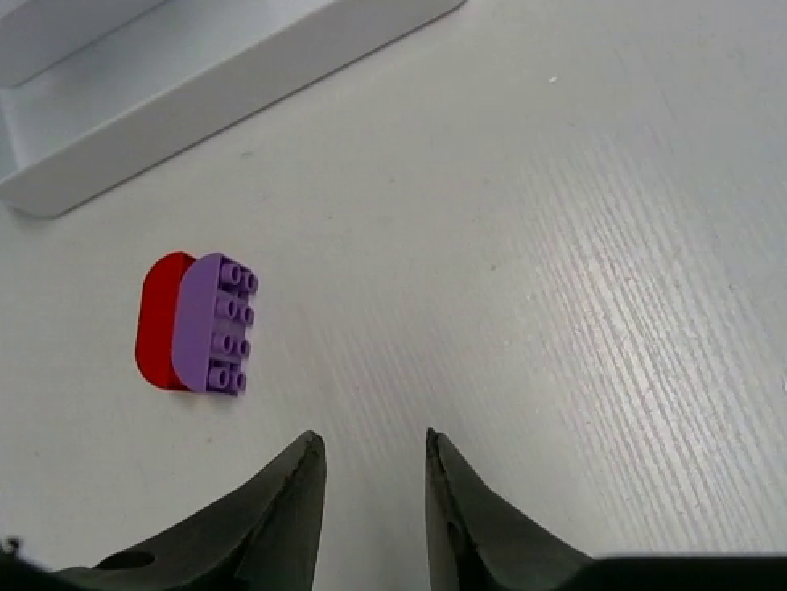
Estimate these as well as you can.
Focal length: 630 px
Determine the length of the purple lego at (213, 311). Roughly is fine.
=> 6 cm
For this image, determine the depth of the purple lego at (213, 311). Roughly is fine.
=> 28 cm
